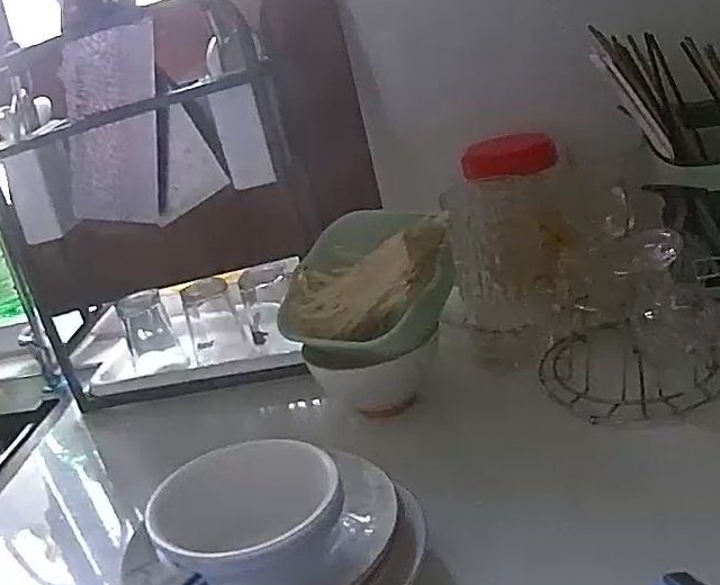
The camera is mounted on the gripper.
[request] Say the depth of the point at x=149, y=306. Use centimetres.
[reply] 86.7 cm
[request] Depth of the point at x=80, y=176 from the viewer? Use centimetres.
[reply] 74.8 cm
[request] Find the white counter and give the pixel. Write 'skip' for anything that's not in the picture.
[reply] x=646, y=524
